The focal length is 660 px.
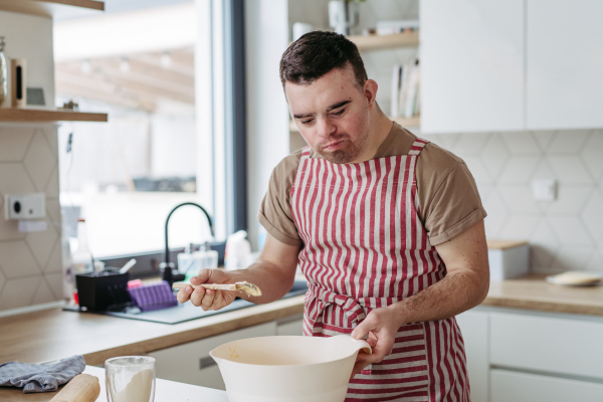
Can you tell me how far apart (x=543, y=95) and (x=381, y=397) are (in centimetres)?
151

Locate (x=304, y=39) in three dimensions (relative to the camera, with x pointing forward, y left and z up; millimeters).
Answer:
(1397, -5, 342)

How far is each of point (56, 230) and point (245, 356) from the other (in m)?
1.47

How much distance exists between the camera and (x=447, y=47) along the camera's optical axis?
8.76 ft

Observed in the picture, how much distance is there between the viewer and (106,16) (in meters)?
2.72

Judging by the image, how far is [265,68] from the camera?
322 cm

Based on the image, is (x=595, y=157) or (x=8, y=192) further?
(x=595, y=157)

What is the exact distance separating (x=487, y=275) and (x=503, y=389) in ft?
3.55

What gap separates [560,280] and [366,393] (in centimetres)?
134

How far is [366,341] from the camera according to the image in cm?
113

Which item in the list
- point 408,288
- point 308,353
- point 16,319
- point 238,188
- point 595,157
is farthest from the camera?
point 238,188

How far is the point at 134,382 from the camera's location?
106 cm

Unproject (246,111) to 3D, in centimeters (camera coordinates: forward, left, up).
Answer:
(332, 28, 45)

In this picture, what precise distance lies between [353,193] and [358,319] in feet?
0.96

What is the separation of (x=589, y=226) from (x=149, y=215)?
1.92m

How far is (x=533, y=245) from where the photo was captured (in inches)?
114

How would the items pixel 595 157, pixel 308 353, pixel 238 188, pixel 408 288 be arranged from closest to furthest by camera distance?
pixel 308 353 < pixel 408 288 < pixel 595 157 < pixel 238 188

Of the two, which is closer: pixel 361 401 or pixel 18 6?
pixel 361 401

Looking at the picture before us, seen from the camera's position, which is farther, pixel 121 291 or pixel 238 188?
pixel 238 188

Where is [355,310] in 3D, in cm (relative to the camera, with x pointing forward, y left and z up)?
(151, -12, -25)

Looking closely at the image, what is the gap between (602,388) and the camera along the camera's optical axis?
215 centimetres

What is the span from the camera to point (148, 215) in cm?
302

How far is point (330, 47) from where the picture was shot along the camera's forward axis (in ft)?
4.49
